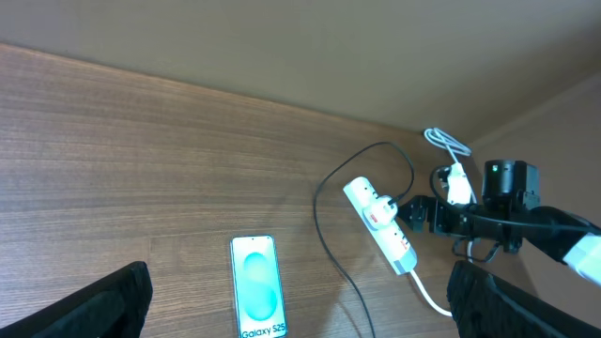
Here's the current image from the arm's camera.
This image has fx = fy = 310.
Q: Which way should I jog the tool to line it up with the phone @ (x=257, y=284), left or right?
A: left
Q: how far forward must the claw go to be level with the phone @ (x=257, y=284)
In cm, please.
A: 25.2
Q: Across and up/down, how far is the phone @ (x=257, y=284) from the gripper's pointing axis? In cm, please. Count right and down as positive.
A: [-6.2, 27.2]
